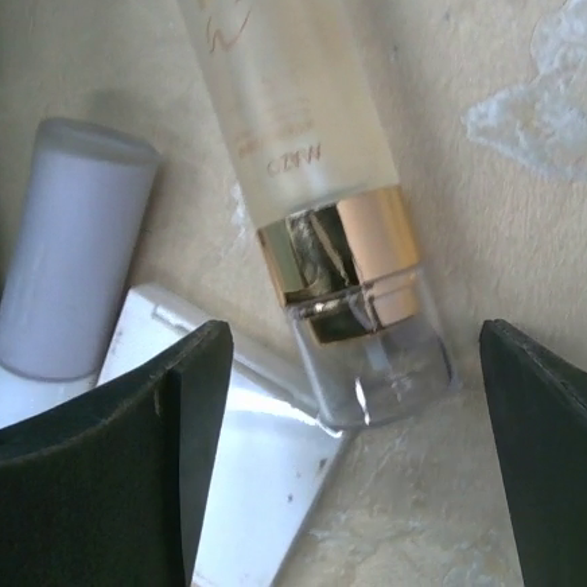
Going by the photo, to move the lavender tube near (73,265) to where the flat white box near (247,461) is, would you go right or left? right
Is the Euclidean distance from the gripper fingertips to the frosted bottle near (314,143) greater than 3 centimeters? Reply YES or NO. YES
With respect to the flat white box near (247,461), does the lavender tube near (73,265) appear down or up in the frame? up
